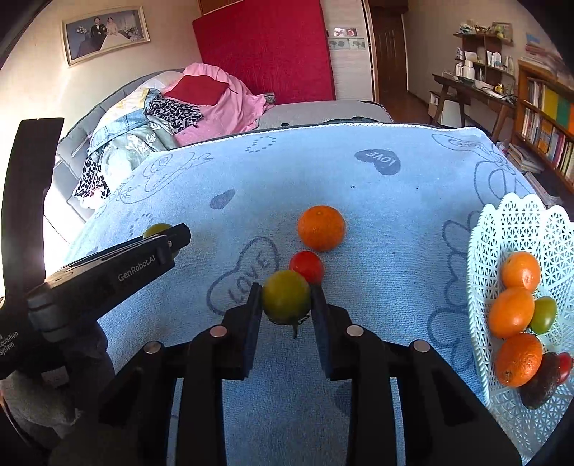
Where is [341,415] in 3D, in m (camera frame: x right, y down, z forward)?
(0.035, 0.110, 0.098)

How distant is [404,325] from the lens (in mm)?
129

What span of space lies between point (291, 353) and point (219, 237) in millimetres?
138

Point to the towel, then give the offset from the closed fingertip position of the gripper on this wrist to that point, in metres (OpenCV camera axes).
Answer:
[377,215], offset (0.090, -0.056, 0.074)

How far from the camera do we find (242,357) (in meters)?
0.067

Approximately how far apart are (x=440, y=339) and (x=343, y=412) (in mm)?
82

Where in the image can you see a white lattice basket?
(502, 233)

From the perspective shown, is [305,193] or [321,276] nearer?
[321,276]

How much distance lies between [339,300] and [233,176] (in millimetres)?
228

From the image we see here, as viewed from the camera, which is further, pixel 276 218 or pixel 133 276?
pixel 276 218

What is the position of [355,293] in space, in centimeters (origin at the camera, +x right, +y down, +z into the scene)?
(5.3, 4.4, 15.6)

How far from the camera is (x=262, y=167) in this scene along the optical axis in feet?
1.004

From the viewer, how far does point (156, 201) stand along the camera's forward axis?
0.973 feet

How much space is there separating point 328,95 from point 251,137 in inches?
103.24

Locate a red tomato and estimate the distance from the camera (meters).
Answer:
(307, 266), 0.158 meters

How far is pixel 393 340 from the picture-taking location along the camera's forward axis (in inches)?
4.89

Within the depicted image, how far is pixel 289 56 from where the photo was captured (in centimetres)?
209.5

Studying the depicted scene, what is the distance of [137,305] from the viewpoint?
0.174 meters

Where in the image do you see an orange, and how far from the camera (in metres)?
(322, 228), 0.172 metres

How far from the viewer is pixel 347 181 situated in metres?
0.249

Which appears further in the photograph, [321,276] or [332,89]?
[332,89]
